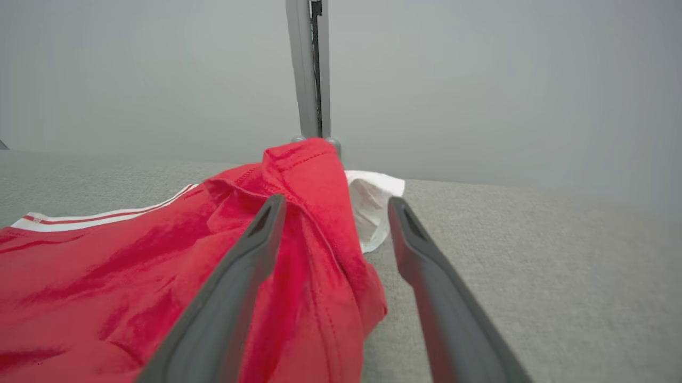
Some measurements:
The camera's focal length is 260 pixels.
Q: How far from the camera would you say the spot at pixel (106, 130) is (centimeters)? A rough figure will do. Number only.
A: 59
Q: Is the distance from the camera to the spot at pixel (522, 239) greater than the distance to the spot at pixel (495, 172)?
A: no
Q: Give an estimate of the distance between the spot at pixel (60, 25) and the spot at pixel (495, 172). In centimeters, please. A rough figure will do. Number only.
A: 89
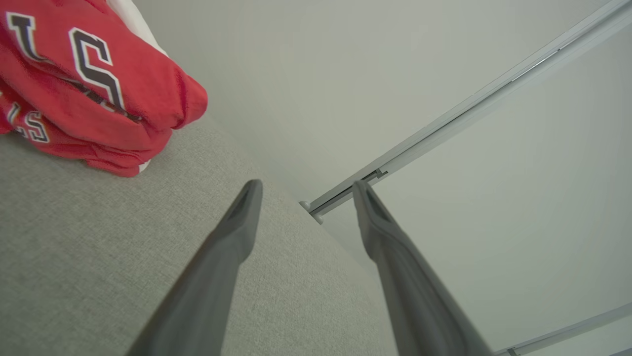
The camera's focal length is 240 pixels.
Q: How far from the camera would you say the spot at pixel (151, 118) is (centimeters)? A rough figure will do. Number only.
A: 19
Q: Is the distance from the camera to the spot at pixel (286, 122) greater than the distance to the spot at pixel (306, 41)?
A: yes
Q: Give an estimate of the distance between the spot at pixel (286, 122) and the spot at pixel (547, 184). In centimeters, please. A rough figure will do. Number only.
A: 80
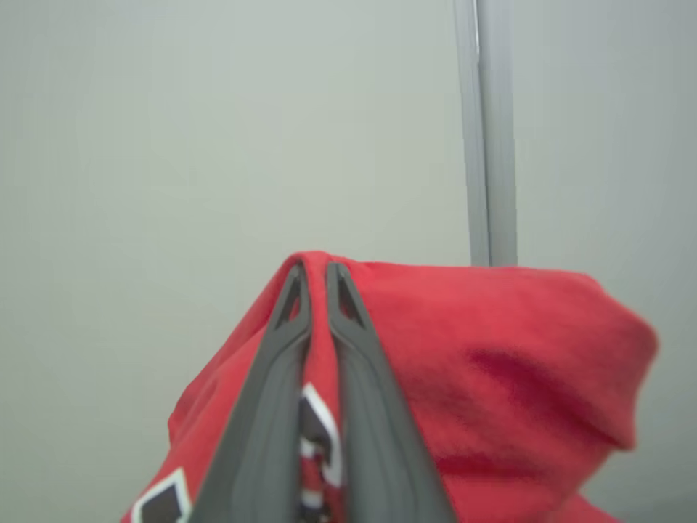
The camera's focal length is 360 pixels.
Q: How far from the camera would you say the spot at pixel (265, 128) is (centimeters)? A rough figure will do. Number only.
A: 45
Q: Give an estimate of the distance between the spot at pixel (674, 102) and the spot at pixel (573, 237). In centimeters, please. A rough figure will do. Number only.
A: 24
